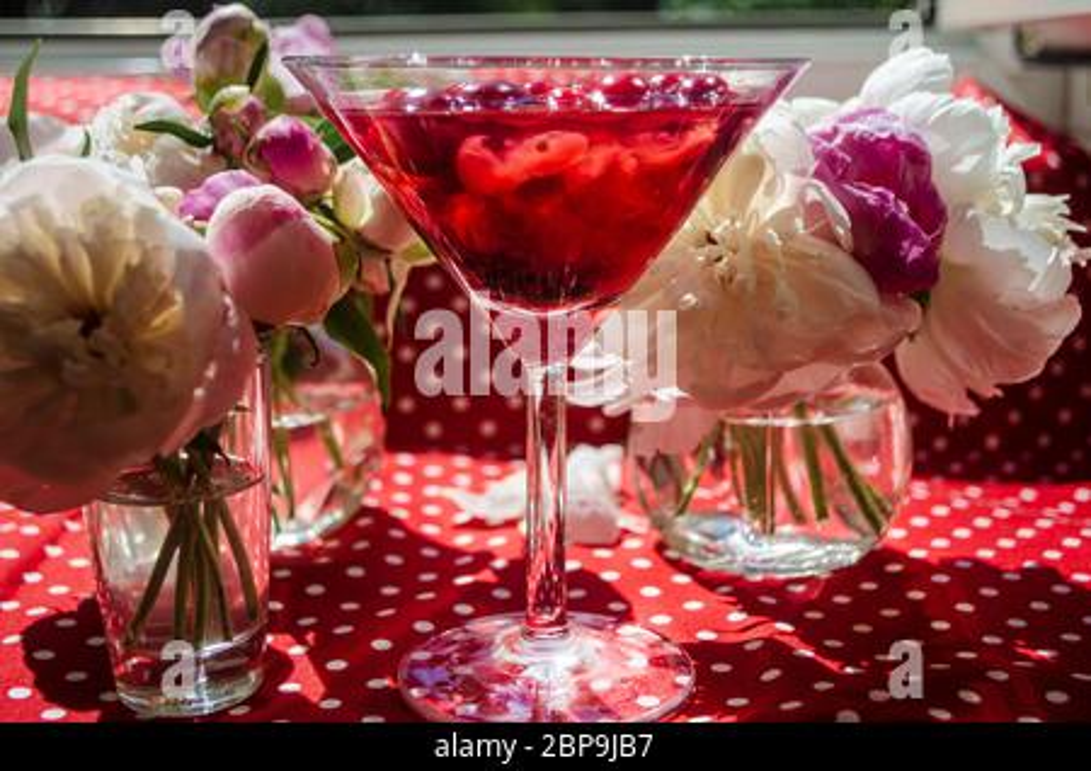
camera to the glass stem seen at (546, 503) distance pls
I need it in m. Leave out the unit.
0.591
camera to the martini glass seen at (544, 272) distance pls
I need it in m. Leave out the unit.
0.558
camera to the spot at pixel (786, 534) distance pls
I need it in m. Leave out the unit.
0.665
